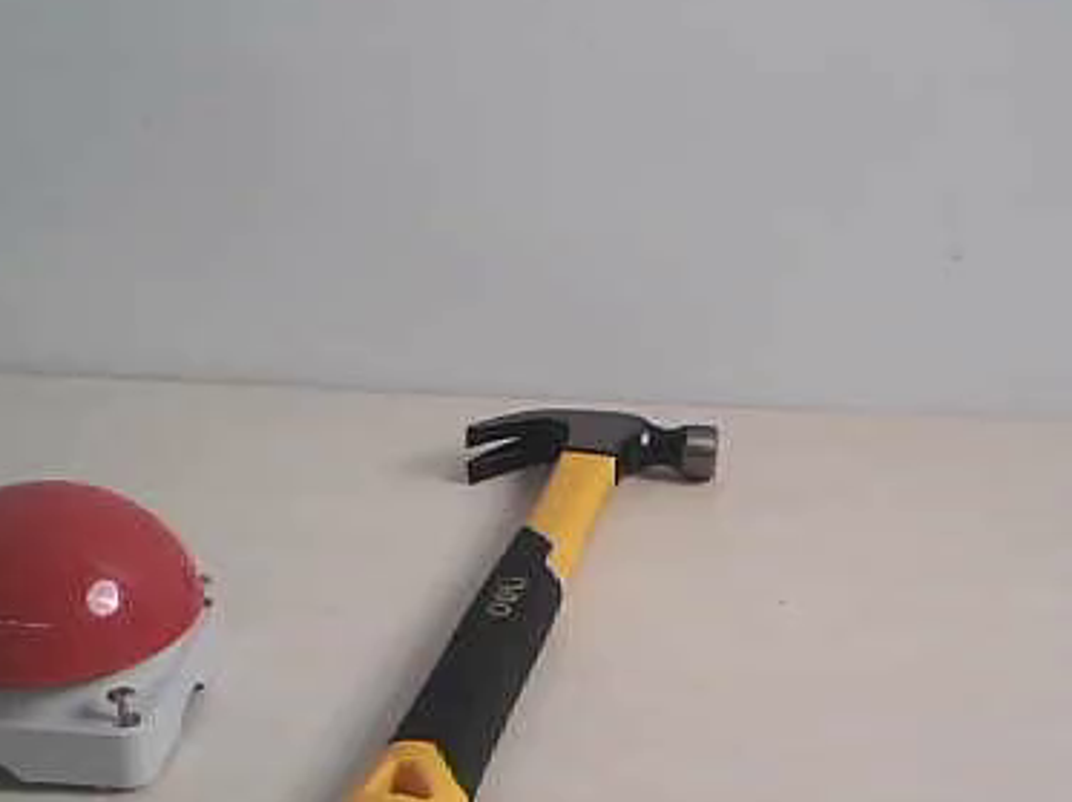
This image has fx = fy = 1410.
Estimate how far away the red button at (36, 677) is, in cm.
39.8
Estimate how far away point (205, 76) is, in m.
0.600
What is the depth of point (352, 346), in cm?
67.5
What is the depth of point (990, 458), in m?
0.642
